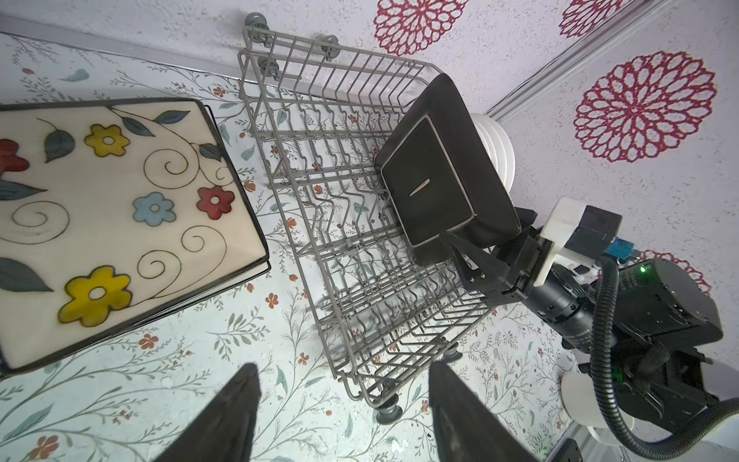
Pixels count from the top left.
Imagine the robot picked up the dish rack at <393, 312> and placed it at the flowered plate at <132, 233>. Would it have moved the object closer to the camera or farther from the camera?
closer
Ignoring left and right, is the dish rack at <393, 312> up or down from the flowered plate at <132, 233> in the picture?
down
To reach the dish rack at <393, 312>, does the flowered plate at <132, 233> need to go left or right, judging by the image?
right
